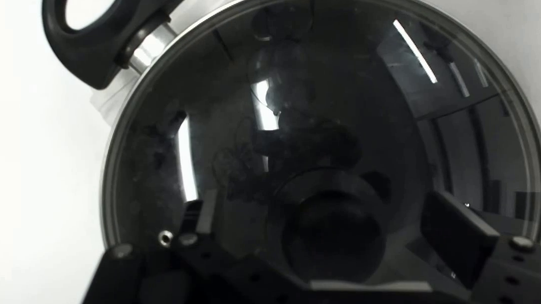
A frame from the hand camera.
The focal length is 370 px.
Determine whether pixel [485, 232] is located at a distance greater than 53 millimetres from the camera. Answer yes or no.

yes

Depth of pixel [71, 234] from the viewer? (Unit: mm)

Depth: 313 millimetres.

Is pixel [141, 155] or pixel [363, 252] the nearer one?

Pixel [363, 252] is nearer.

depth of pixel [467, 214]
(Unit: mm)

That's 136 millimetres.

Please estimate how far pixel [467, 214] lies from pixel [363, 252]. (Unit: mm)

The distance is about 44 millimetres.

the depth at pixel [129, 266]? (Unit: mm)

Close to 100 millimetres.

